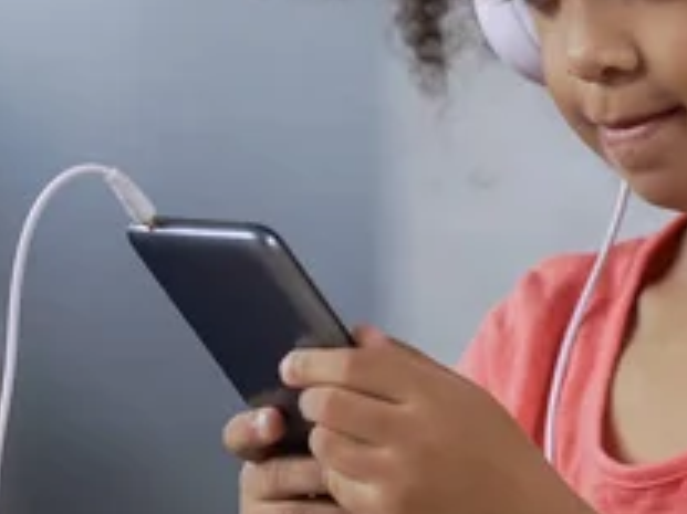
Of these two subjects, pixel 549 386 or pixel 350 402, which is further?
pixel 549 386

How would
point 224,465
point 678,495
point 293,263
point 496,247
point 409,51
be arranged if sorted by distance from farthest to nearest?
1. point 224,465
2. point 496,247
3. point 409,51
4. point 678,495
5. point 293,263

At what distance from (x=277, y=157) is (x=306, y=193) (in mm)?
49

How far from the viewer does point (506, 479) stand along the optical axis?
2.73 ft

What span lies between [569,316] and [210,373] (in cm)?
134

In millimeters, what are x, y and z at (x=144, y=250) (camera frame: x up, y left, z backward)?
(2, 72, -866)

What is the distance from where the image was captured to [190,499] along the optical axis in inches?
96.5

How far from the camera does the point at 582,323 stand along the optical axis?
111cm

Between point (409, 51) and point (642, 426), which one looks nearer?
point (642, 426)

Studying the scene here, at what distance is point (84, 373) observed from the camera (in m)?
2.45

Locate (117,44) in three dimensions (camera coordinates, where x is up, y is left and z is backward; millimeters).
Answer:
(212, 225, -2393)

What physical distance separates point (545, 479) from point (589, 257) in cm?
33

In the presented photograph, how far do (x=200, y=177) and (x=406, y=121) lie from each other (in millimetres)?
293

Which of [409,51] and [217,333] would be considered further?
[409,51]

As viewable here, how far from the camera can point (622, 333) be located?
1.09m

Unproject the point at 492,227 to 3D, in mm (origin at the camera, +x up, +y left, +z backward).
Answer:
(25, -125, -2022)

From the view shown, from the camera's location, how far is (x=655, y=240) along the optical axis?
3.68 feet

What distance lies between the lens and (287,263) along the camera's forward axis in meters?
0.80

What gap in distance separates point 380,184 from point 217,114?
189 mm

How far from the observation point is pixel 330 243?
229 cm

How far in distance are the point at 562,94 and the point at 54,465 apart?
62.4 inches

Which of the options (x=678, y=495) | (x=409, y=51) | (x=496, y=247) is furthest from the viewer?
(x=496, y=247)

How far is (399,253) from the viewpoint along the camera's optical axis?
7.08 feet
